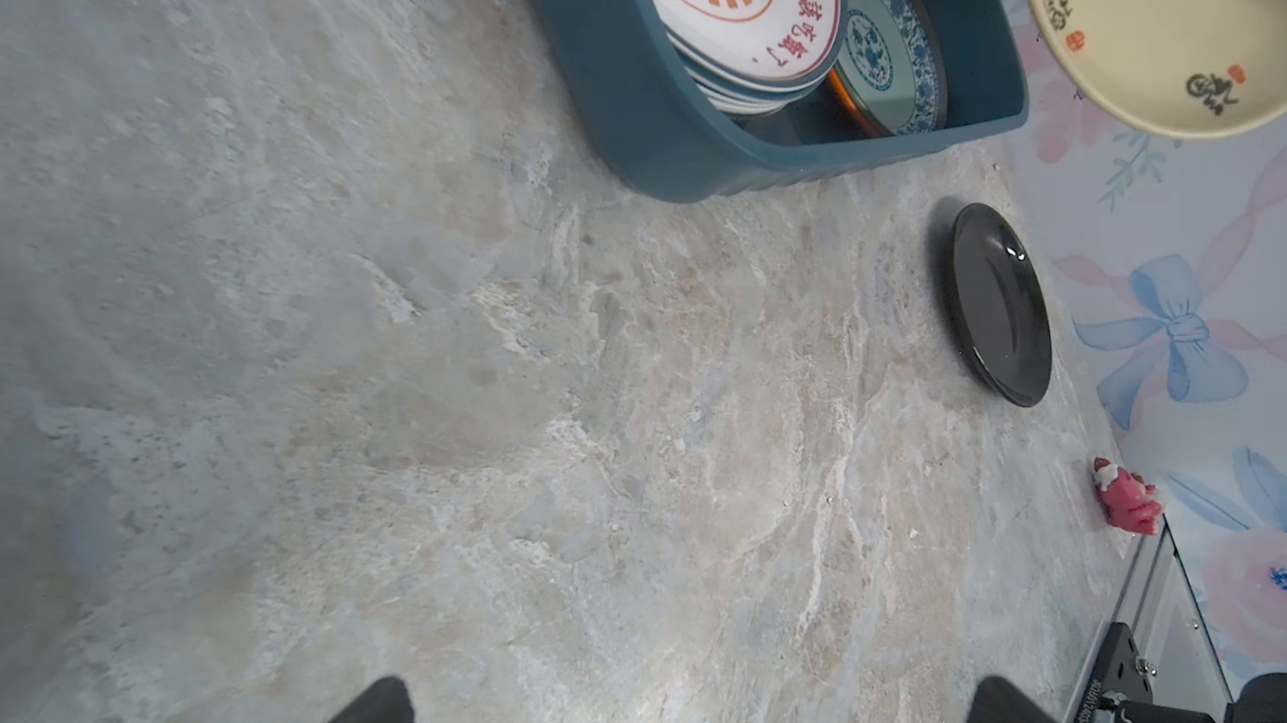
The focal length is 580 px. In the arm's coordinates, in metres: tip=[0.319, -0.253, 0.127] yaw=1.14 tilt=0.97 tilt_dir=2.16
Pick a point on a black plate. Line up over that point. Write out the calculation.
Black plate: pixel (1001, 300)
Going straight down, the gripper lands at: (480, 638)
Gap right in the picture ≈ 0.380 m
Gap up in the picture ≈ 0.208 m
Picture right, in the arm's axes = (cos(yaw), sin(yaw)) = (cos(1.14), sin(1.14)) = (0.418, 0.909)
Picture up, in the arm's axes = (-sin(yaw), cos(yaw)) = (-0.909, 0.418)
Move = gap right * picture right + gap up * picture up = 0.380 * (0.418, 0.909) + 0.208 * (-0.909, 0.418) = (-0.030, 0.432) m
Goal = tip + move = (0.319, -0.253) + (-0.030, 0.432) = (0.289, 0.179) m
Distance to move = sqrt((-0.030)^2 + 0.432^2) = 0.433 m
Already lined up (within 0.02 m)? 0.433 >= 0.02, so no
